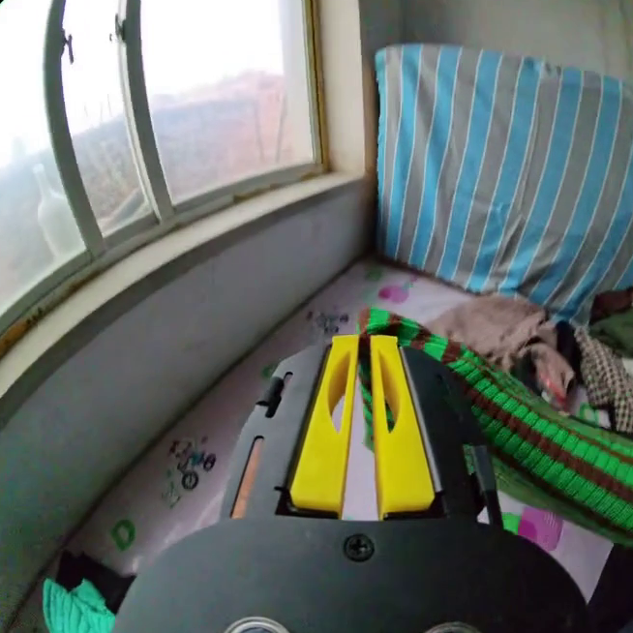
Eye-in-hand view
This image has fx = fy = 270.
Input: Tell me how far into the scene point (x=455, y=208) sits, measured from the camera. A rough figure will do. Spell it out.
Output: Eighty-nine centimetres.
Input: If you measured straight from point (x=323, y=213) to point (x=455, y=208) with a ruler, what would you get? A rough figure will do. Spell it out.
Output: Forty-nine centimetres.
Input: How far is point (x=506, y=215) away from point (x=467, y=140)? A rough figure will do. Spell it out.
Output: Twenty-nine centimetres.
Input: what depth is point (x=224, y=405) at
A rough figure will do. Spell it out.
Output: Seventy-seven centimetres.
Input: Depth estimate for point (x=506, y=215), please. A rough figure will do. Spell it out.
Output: Seventy-seven centimetres.
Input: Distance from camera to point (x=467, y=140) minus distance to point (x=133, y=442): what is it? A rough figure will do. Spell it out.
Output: Ten centimetres.
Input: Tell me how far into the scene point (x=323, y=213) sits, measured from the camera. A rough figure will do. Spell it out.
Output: Ninety-nine centimetres.
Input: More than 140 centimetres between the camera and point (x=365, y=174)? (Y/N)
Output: N.
